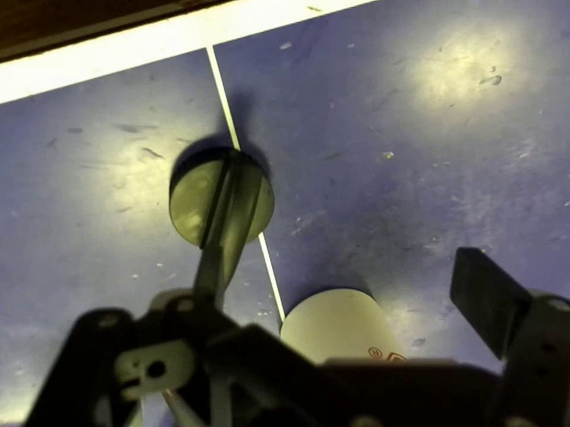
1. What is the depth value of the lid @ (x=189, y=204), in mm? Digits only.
275
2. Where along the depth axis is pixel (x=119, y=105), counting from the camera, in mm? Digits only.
250
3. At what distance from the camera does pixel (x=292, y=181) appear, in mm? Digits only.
302
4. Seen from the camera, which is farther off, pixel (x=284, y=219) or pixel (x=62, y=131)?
pixel (x=284, y=219)
